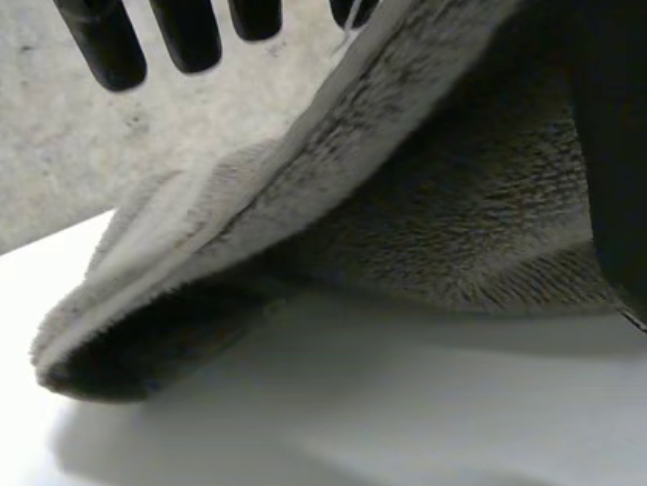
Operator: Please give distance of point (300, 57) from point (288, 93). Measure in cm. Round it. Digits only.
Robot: 5
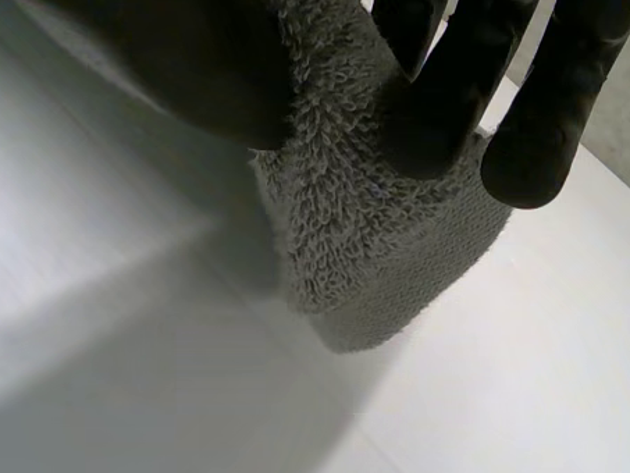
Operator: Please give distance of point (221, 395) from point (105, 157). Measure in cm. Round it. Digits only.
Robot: 9
